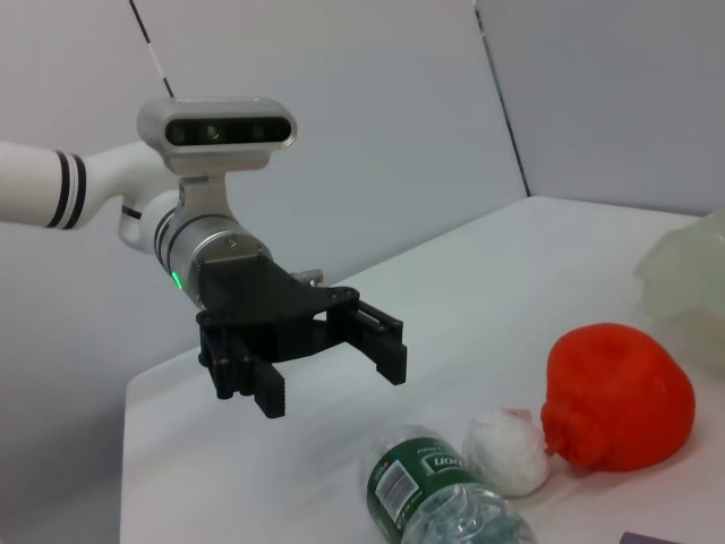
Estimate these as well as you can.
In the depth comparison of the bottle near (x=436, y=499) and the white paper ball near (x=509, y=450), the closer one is the bottle.
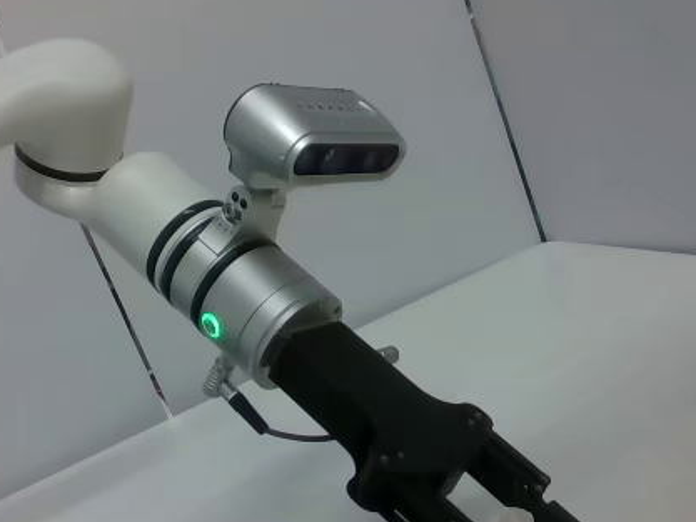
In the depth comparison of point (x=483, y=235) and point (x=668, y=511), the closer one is point (x=668, y=511).
